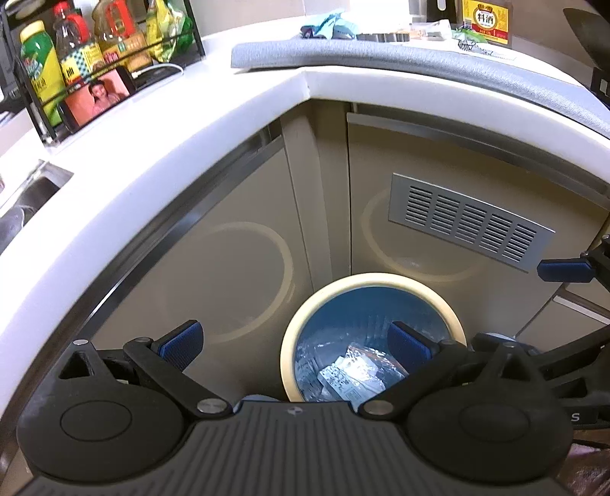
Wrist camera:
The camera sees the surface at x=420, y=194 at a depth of 14.4 inches.
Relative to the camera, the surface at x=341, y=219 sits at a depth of 21.1 inches.
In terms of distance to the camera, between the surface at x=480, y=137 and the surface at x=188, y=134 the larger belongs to the surface at x=480, y=137.
